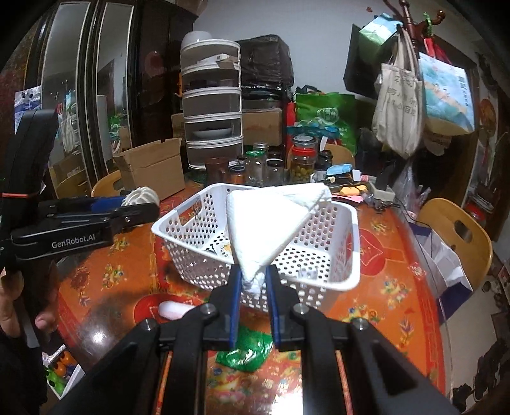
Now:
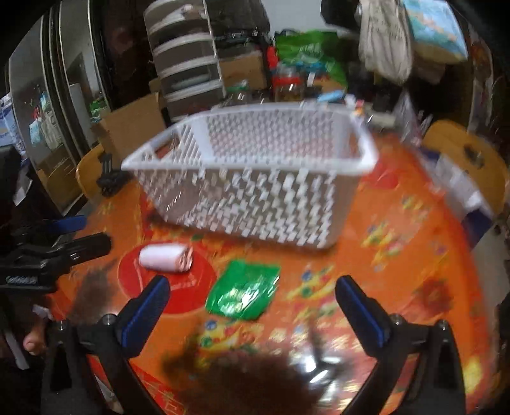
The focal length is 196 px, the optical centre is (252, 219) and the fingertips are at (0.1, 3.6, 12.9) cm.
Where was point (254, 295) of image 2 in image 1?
[253, 355]
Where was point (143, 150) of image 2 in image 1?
[170, 216]
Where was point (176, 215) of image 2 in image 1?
[191, 276]
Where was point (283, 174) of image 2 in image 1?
[289, 283]
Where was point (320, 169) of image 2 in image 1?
[315, 285]
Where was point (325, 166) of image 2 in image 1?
[319, 282]
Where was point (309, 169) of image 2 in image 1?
[307, 284]
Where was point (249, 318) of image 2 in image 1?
[247, 370]
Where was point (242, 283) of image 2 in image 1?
[245, 345]
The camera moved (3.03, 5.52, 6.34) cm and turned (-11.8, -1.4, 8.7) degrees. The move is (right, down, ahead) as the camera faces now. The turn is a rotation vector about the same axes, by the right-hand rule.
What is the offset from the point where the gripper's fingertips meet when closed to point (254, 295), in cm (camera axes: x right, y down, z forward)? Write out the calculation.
In image 1: (253, 355)
Lens distortion: too large to triangulate
Depth by eye ≈ 19.0 cm
Right of the camera ≈ 0.2 cm
Down from the camera ≈ 7.8 cm
Offset = (right, down, depth) - fingertips = (0.2, 7.8, 19.0) - (0.1, 3.6, 12.9) = (0.1, 4.2, 6.1) cm
Between the fingers? no
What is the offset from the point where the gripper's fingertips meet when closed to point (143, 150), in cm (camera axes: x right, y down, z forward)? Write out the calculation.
In image 1: (170, 216)
Lens distortion: too large to triangulate
Depth by eye ≈ 25.7 cm
Right of the camera ≈ -16.8 cm
Down from the camera ≈ -10.6 cm
Offset = (right, down, depth) - fingertips = (-16.8, -10.6, 25.7) - (0.1, 3.6, 12.9) = (-16.9, -14.2, 12.8) cm
Between the fingers? no
